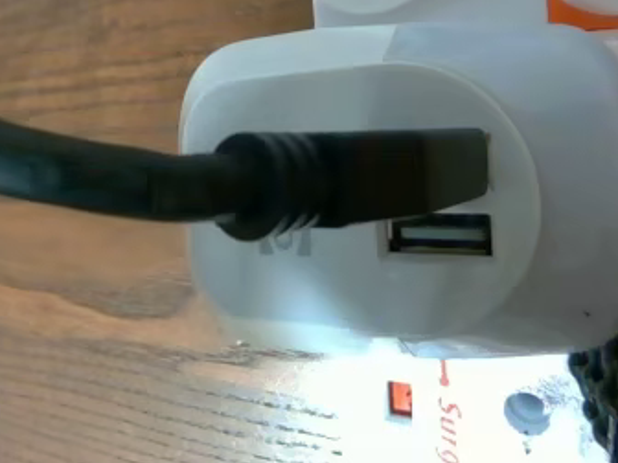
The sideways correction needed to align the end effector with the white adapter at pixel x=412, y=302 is 0.8 inches right.
